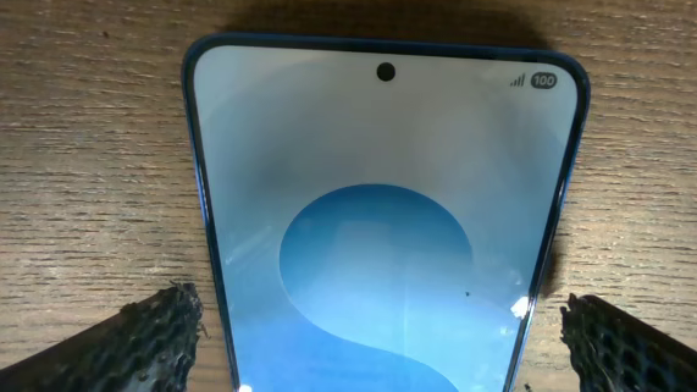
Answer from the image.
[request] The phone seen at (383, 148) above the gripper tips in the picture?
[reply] Yes
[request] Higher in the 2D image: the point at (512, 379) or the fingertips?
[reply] The fingertips
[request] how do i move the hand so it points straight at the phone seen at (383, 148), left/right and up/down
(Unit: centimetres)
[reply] Left: 0.1 cm and up: 4.2 cm
